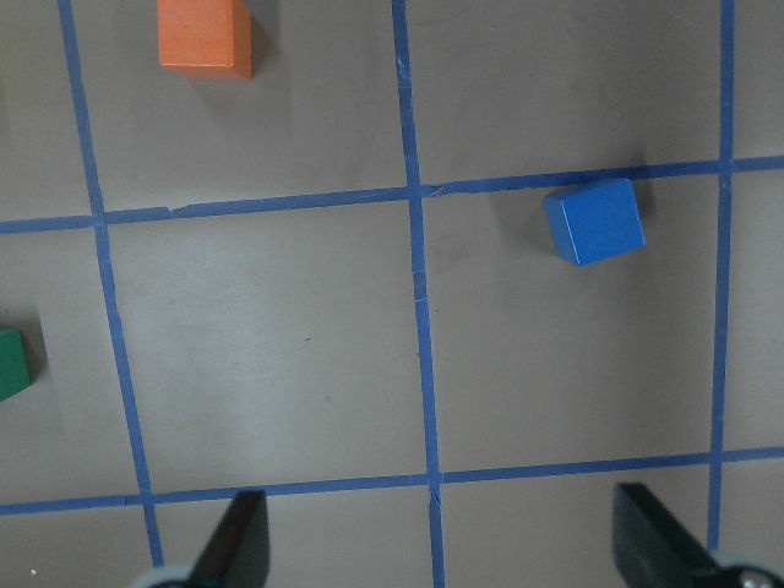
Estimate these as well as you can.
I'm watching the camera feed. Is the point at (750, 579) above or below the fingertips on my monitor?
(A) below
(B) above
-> A
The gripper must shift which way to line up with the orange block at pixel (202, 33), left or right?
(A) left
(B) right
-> A
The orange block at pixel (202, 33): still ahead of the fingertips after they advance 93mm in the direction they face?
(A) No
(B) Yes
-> B
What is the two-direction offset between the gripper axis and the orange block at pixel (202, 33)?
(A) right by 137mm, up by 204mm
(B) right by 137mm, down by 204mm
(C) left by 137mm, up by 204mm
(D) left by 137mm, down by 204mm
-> C
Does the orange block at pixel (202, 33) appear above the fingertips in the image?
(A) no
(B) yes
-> B
